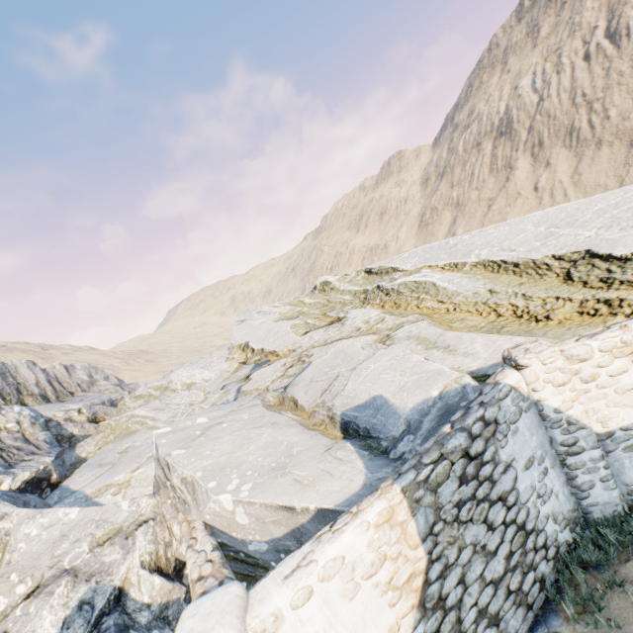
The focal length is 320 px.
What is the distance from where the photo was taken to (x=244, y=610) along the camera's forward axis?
3178mm

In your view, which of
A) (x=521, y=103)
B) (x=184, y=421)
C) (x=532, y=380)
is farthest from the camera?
(x=521, y=103)

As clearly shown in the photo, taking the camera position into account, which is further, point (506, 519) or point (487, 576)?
point (506, 519)

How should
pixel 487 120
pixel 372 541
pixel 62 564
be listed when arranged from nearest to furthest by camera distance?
pixel 372 541 → pixel 62 564 → pixel 487 120

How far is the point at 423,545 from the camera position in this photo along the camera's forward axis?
13.3ft

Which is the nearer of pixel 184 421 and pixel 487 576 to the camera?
pixel 487 576

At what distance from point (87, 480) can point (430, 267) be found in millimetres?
13660

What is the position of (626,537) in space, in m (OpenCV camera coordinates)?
(4.81, 3.43, 4.91)

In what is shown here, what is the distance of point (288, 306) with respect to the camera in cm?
1577

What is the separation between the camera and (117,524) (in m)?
6.19

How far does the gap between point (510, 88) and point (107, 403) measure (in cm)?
7006

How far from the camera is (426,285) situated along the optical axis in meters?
11.3

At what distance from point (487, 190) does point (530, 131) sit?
27.7 feet

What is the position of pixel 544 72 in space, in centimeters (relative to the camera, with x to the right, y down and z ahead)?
(3230, -3454, 4484)

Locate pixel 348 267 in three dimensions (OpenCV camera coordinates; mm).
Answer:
(7376, -11234, 72625)

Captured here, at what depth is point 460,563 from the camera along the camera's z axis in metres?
4.24

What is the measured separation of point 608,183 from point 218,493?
41.6 metres

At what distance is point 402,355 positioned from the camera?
269 inches

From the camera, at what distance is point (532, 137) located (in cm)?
4184

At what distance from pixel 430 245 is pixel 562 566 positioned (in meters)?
10.7

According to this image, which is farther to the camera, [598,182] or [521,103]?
[521,103]

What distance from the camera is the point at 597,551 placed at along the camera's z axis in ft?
16.3

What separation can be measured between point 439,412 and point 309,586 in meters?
3.42
